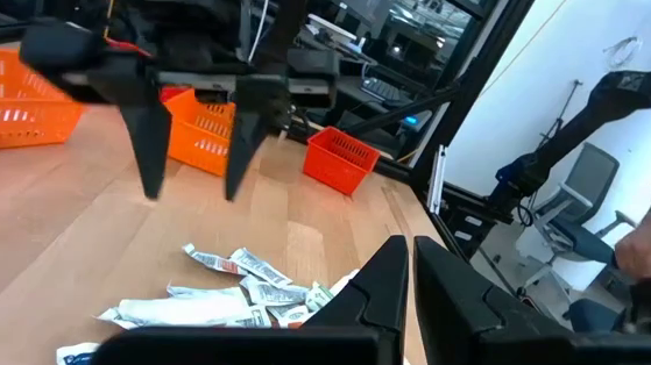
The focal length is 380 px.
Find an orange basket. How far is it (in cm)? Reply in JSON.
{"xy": [330, 158], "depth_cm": 61.1}
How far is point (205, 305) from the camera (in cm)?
29.1
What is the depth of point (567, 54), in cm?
248.6
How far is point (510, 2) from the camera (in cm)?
62.9
